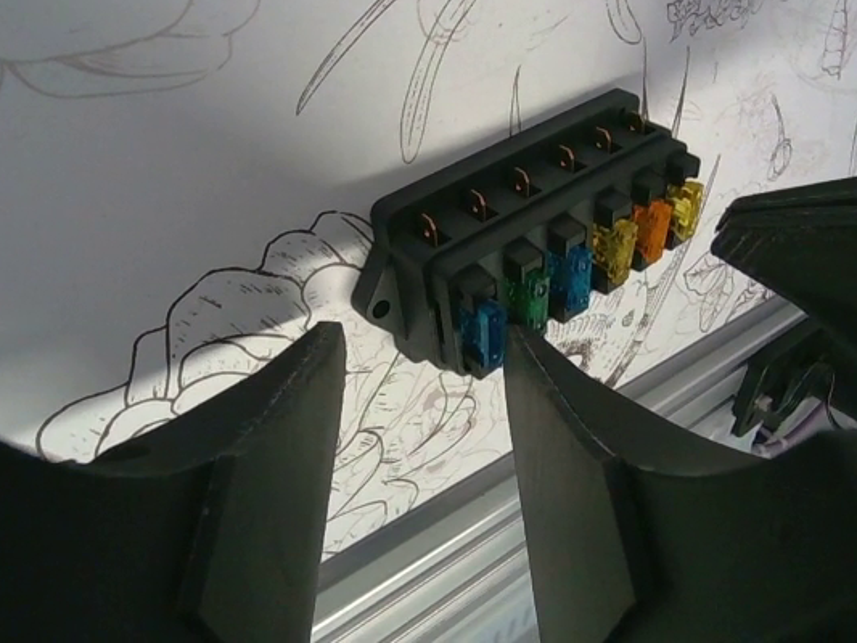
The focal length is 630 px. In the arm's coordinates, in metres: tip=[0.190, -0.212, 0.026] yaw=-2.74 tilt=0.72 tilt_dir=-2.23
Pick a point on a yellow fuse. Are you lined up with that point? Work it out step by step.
Yellow fuse: pixel (684, 200)
Spot straight below the gripper: (365, 302)
Error right in the image ~ 0.090 m
Error up in the image ~ 0.014 m
Image right, in the arm's axes = (cos(yaw), sin(yaw)) = (cos(-2.74), sin(-2.74)) = (-0.920, -0.391)
Image up, in the arm's axes = (-sin(yaw), cos(yaw)) = (0.391, -0.920)
Move = error right * image right + error up * image up = 0.090 * (-0.920, -0.391) + 0.014 * (0.391, -0.920) = (-0.077, -0.048) m
New position = tip + move = (0.190, -0.212) + (-0.077, -0.048) = (0.113, -0.260) m
Length of the move = sqrt((-0.077)**2 + (-0.048)**2) = 0.091 m
Lined up (within 0.02 m)? 0.091 >= 0.02, so no
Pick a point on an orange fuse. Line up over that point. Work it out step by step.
Orange fuse: pixel (651, 217)
Spot straight below the gripper: (365, 302)
Error right in the image ~ 0.075 m
Error up in the image ~ 0.013 m
Image right, in the arm's axes = (cos(yaw), sin(yaw)) = (cos(-2.74), sin(-2.74)) = (-0.920, -0.391)
Image up, in the arm's axes = (-sin(yaw), cos(yaw)) = (0.391, -0.920)
Move = error right * image right + error up * image up = 0.075 * (-0.920, -0.391) + 0.013 * (0.391, -0.920) = (-0.064, -0.041) m
New position = tip + move = (0.190, -0.212) + (-0.064, -0.041) = (0.126, -0.253) m
Length of the move = sqrt((-0.064)**2 + (-0.041)**2) = 0.076 m
Already lined up (within 0.02 m)? 0.076 >= 0.02, so no
